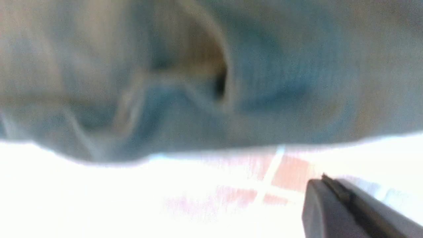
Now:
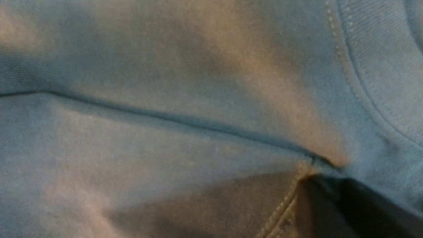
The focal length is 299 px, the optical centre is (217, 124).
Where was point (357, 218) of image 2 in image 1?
on the gripper
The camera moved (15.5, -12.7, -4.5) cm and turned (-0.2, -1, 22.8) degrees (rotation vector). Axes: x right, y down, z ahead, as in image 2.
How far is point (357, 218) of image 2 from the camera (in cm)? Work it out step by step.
In image 1: it moves with the camera, so can't triangulate
Depth ≈ 9.7 cm
